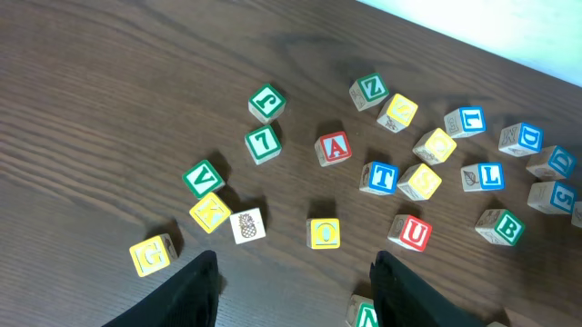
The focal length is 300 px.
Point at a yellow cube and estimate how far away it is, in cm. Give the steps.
Location: (322, 226)
Endpoints: (307, 233), (339, 233)
Span in pixels = 339 - 307 = 32 px
Physical span: about 3.3 cm
Distance from the camera = focal length * physical span / span in pixels = 300 * 3.3 / 32 = 30.9 cm
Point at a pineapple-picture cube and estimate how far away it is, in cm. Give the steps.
Location: (245, 221)
Endpoints: (232, 230), (262, 221)
Span in pixels = sqrt((262 - 232)^2 + (230 - 221)^2) = 31 px
Physical span: about 3.0 cm
Distance from the camera = focal length * physical span / span in pixels = 300 * 3.0 / 31 = 29.0 cm
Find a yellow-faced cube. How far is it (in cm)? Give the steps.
Location: (211, 212)
Endpoints: (198, 224), (221, 201)
Span in pixels = sqrt((221 - 198)^2 + (224 - 201)^2) = 33 px
Physical span: about 3.1 cm
Distance from the camera = focal length * physical span / span in pixels = 300 * 3.1 / 33 = 28.2 cm
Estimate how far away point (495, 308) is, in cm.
34.2
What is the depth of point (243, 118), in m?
0.343
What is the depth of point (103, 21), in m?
0.342
